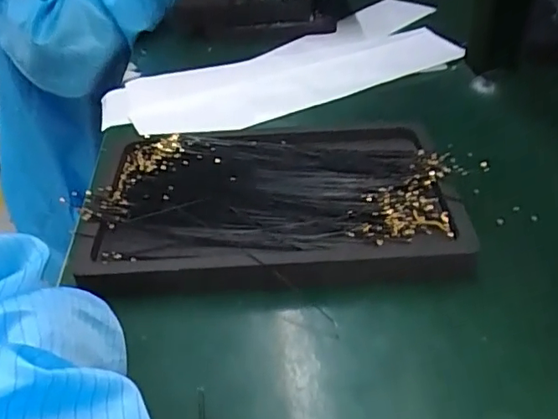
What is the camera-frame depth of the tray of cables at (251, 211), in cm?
39.2
